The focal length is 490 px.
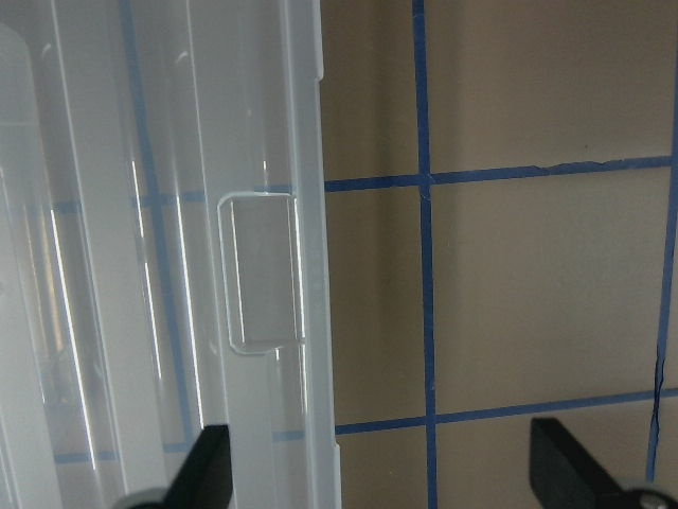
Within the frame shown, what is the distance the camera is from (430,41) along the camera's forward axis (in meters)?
0.417

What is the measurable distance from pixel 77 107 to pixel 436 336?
0.375 meters

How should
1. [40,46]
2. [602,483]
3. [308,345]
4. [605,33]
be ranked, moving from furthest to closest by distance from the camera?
[605,33]
[40,46]
[308,345]
[602,483]

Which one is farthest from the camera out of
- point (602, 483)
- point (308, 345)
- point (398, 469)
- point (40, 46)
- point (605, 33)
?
point (398, 469)

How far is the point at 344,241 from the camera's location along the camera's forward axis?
1.474ft

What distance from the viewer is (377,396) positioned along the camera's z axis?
0.486m

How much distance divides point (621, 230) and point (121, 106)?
46.5cm

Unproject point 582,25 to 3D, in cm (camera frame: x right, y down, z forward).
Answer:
(20.9, -19.8, 42.5)

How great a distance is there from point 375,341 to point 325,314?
8.30 inches

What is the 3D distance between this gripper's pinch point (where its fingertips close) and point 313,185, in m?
0.151

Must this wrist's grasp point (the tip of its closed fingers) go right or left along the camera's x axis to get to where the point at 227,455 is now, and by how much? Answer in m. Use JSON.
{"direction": "left", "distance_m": 0.044}

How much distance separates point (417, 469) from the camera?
1.669ft

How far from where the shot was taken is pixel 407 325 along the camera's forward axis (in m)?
0.472

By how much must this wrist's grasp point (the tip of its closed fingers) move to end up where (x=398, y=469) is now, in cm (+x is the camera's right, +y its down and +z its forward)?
(4.7, 16.3, 34.7)

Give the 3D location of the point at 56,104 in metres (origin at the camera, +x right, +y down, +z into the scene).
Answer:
(-0.232, -0.122, 0.399)

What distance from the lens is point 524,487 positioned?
0.525m

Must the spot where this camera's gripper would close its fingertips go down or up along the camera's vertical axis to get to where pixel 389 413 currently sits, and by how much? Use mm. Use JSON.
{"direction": "down", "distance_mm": 100}

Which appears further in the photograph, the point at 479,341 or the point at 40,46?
the point at 479,341

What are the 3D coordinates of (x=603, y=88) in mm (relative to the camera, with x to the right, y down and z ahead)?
(234, -148, 439)

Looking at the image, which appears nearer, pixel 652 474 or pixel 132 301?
pixel 132 301

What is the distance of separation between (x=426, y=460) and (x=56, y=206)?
1.393 ft

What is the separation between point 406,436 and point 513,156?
11.49 inches

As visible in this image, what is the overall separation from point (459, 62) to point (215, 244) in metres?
0.265

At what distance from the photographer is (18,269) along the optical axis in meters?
0.422

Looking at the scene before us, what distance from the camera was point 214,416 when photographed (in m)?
0.475

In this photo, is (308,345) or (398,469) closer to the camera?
(308,345)

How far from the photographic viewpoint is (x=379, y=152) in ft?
1.424
